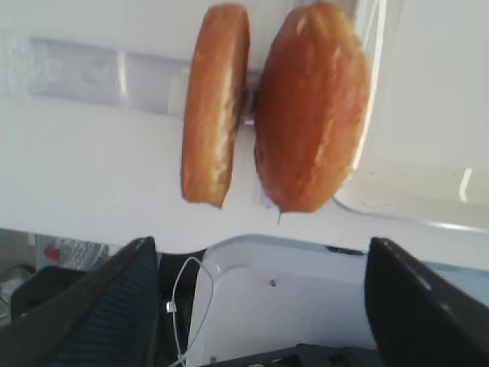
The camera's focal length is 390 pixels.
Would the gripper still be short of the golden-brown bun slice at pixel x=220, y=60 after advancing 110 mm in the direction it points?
No
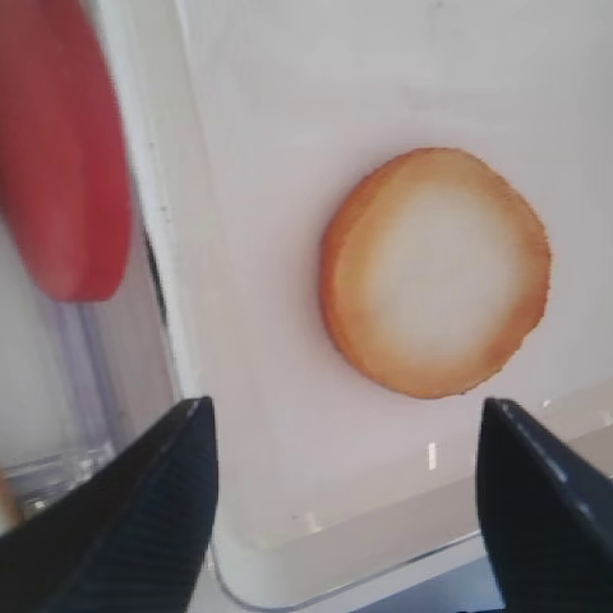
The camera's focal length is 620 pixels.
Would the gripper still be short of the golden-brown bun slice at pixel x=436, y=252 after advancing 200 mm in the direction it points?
No
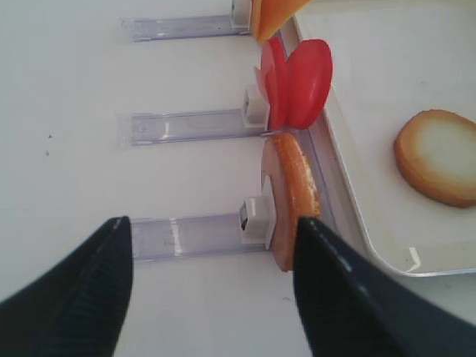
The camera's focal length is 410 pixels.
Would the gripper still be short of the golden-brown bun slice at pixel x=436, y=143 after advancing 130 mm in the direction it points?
Yes
